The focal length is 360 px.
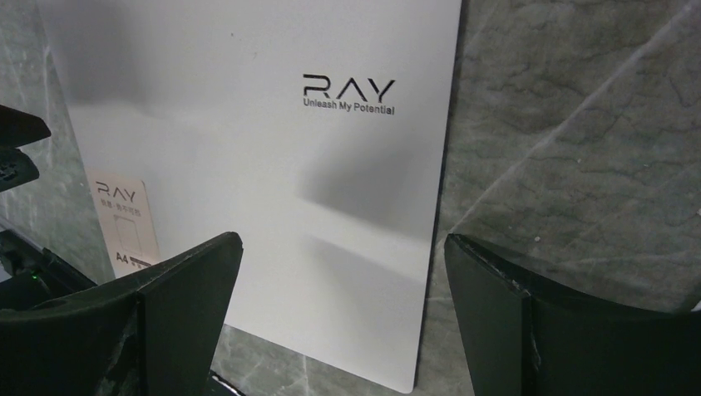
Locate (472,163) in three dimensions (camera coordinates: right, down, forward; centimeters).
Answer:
(4.7, -1.3, 13.6)

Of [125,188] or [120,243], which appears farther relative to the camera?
[120,243]

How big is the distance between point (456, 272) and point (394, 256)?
0.035 m

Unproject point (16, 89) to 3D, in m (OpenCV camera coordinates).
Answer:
(-0.274, -0.089, 0.298)

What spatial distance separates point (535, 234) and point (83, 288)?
0.418m

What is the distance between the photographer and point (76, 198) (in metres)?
0.316

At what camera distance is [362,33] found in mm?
136

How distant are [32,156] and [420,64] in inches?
14.74

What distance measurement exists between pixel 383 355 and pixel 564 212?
0.117 m

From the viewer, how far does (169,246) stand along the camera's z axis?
235 mm

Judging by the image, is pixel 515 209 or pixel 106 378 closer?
pixel 106 378

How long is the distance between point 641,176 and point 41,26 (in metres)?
0.351

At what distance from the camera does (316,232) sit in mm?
180

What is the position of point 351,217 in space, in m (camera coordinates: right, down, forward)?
(0.000, 0.009, 0.167)

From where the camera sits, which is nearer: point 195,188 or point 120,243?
point 195,188

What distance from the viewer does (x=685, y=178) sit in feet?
0.348

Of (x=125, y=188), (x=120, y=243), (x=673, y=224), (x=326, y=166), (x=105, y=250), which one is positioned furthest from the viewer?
(x=105, y=250)

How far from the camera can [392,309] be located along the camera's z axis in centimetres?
17.6

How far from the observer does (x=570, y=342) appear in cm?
6.3

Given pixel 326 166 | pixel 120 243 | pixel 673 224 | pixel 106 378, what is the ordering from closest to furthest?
1. pixel 106 378
2. pixel 673 224
3. pixel 326 166
4. pixel 120 243

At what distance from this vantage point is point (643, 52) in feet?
0.331

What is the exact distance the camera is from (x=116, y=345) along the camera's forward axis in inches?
2.95

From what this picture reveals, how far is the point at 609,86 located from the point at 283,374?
0.249 meters
